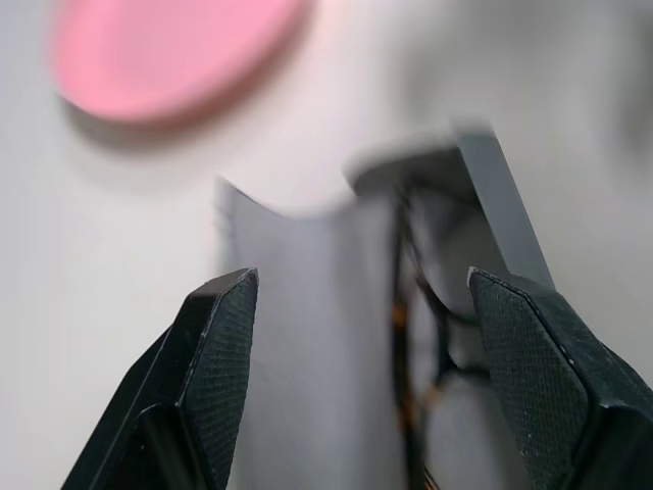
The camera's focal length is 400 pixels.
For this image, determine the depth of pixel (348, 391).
168 millimeters
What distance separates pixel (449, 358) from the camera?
160 millimeters
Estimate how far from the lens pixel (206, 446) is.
65 millimeters
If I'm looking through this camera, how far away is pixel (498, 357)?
88 millimeters
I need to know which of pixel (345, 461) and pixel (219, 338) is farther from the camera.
pixel (345, 461)
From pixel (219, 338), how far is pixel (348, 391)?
107 millimeters
